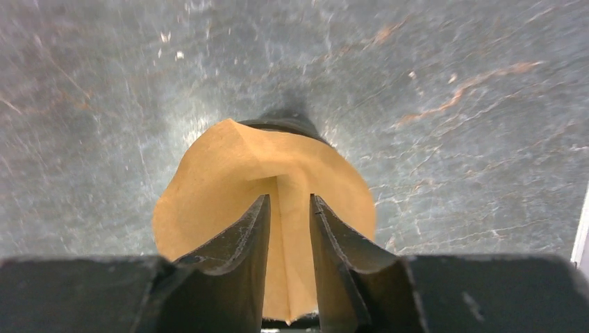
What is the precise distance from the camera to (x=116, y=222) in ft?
1.30

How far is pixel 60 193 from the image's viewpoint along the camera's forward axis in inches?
15.19

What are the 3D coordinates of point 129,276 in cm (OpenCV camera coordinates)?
(-1.8, 1.2, 3.3)

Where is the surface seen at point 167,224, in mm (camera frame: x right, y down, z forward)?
(-67, 31, 159)

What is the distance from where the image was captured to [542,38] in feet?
1.09

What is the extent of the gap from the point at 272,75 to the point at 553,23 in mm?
316

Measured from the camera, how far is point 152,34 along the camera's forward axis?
336 millimetres

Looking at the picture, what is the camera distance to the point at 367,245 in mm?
84

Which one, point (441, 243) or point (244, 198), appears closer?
point (244, 198)

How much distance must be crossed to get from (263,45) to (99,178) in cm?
26.6

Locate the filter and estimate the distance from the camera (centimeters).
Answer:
(208, 187), 16.3 centimeters

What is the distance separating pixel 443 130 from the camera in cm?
35.9

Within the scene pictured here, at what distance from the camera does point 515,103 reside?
350 mm

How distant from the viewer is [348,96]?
1.150ft

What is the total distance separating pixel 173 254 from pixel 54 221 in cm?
34.6

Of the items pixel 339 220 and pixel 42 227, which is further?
pixel 42 227

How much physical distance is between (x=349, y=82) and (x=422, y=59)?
0.285 ft

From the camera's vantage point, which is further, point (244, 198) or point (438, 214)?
point (438, 214)
